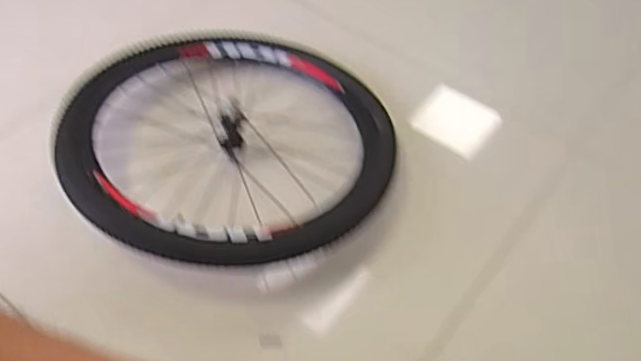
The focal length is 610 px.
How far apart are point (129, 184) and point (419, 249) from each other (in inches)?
18.32

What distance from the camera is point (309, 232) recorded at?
850 millimetres

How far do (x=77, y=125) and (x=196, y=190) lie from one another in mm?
211

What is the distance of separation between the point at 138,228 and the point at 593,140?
0.80m

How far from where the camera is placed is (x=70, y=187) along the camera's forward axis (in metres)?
0.84

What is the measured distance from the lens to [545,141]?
1.13 meters

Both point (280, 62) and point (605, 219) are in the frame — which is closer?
point (605, 219)

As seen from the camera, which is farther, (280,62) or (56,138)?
(280,62)

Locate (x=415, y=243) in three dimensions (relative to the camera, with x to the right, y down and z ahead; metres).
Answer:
(0.156, 0.103, 0.995)

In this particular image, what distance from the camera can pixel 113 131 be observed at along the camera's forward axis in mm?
940

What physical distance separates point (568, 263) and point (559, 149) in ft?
0.78

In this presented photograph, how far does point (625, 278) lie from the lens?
92.1 cm

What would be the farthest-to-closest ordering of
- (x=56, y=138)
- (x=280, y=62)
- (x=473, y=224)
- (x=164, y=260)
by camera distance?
(x=280, y=62)
(x=473, y=224)
(x=56, y=138)
(x=164, y=260)

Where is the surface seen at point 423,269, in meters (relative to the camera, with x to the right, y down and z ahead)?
(0.163, 0.141, 0.961)

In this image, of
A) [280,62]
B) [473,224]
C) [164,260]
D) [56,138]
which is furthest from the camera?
[280,62]

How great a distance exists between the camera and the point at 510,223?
1.00m

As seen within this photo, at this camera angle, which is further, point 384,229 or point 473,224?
point 473,224

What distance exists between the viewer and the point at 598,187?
102.1 cm

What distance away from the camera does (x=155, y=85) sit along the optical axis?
1062 millimetres

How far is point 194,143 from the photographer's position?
964mm

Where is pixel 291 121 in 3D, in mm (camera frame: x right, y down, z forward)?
(-48, -98, 1009)

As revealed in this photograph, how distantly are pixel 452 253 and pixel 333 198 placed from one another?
0.743 feet
